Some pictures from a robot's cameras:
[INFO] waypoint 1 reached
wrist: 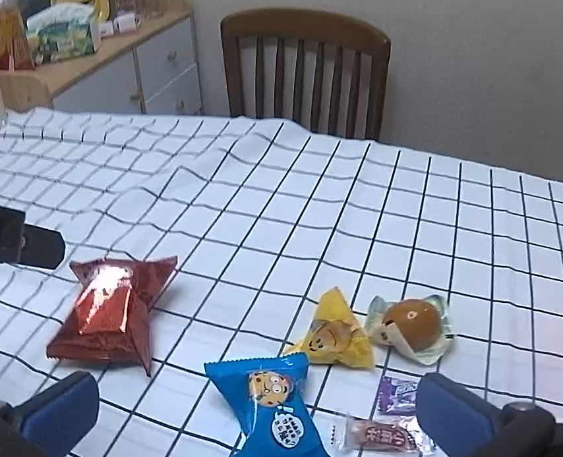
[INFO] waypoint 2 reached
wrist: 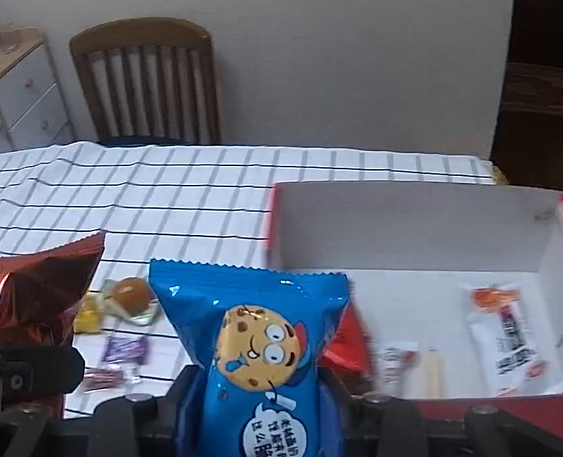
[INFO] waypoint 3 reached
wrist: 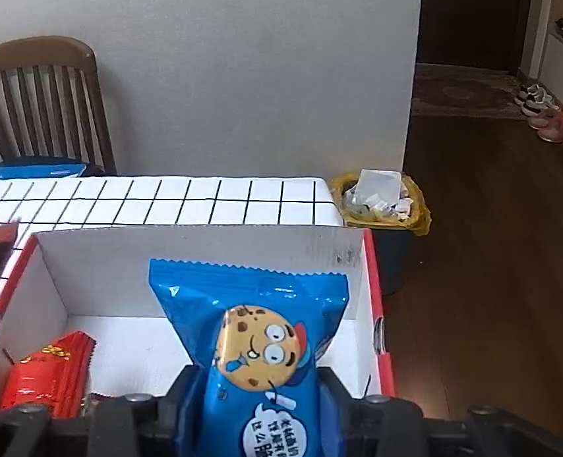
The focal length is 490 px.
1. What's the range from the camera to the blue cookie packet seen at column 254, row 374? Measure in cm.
11.5 centimeters
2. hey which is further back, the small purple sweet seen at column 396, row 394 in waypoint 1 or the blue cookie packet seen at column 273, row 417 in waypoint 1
the small purple sweet
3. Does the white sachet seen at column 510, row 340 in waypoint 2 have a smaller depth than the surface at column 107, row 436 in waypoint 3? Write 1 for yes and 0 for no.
0
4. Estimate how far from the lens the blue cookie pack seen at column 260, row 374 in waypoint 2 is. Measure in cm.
11.3 centimeters
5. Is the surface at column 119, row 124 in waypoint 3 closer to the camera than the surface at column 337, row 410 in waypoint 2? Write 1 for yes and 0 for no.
0
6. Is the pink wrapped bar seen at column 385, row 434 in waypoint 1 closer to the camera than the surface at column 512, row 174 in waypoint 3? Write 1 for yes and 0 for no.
1
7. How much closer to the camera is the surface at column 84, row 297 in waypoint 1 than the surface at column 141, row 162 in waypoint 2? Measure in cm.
34.0 centimeters
